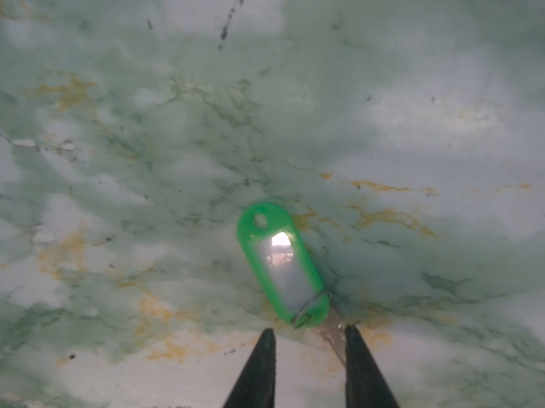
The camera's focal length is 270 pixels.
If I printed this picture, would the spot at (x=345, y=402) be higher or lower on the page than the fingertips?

Lower.

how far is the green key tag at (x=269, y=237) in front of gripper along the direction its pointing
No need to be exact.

Roughly 17 millimetres.

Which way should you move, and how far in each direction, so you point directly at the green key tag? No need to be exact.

12 millimetres left, then 31 millimetres up.

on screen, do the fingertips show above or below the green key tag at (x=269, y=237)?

Below.

